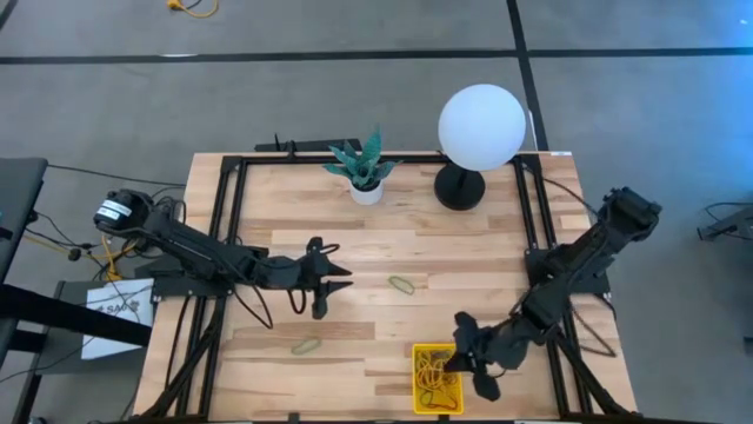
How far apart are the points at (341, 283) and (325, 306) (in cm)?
8.2
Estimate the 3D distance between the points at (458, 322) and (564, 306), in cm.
22.7
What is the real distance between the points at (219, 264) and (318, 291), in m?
0.216
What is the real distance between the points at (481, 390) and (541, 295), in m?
0.214
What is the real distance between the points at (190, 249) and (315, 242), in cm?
26.7
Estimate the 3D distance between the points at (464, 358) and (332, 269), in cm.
34.5
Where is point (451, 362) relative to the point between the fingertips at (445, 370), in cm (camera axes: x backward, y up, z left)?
1.3, 2.3, -1.0
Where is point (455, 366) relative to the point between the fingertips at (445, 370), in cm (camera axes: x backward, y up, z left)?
2.9, 2.0, -1.7
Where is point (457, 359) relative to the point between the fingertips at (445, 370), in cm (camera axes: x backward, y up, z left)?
1.5, 2.9, -2.3
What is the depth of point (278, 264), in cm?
73.5
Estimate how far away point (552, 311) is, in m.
0.699
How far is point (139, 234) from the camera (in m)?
0.693
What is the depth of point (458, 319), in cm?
83.4
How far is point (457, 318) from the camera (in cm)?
83.8
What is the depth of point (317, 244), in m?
0.870
